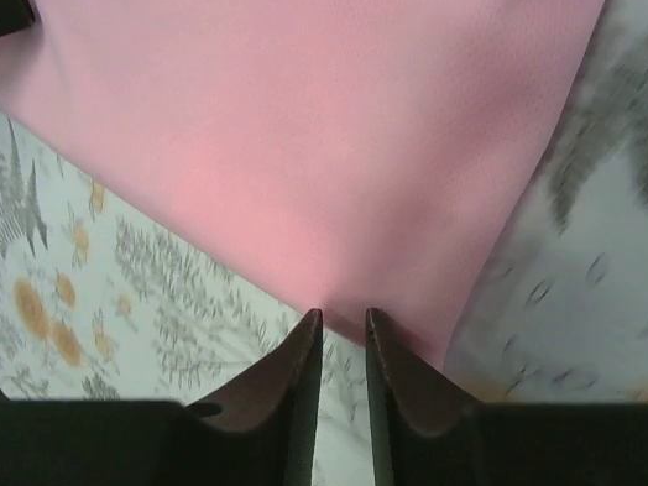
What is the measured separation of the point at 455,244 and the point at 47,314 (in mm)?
269

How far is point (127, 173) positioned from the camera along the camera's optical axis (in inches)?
8.12

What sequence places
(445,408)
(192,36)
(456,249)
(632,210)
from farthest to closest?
(192,36) → (456,249) → (632,210) → (445,408)

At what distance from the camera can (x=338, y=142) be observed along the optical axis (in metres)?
0.14

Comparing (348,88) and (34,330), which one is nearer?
(348,88)

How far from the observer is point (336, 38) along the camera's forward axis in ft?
0.44

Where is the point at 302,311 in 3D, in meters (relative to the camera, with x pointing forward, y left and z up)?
(0.167, 0.007, -0.023)

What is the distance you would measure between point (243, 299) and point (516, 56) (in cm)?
12.7

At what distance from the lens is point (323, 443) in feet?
0.60

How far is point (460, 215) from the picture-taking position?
0.413 ft

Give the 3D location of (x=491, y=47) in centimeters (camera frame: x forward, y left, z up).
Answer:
(11.1, -3.9, 4.5)

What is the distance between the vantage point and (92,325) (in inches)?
10.57

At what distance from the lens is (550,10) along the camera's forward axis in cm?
10.2

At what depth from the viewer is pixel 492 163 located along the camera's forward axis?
0.12 meters

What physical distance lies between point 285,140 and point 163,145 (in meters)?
0.06

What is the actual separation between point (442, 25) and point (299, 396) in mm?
91

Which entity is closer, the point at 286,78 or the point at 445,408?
the point at 445,408

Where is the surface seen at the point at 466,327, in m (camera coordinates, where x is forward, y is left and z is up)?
(0.135, -0.040, -0.024)

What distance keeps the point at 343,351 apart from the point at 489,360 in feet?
0.17

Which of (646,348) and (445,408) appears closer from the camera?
(445,408)

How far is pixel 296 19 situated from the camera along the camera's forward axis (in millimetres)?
141

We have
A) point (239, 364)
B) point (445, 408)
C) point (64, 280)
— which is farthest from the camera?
point (64, 280)
